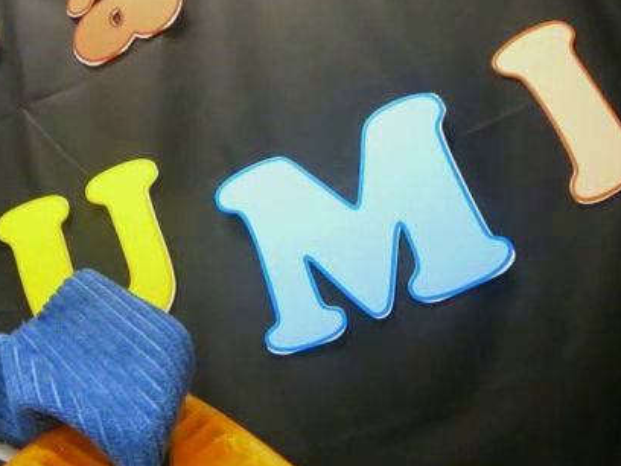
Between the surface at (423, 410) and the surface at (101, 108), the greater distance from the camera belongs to the surface at (101, 108).
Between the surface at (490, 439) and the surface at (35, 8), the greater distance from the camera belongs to the surface at (35, 8).
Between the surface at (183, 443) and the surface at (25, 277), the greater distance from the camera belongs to the surface at (25, 277).
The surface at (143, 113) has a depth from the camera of 70.2 cm.
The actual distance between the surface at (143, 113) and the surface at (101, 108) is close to 8.1 cm.
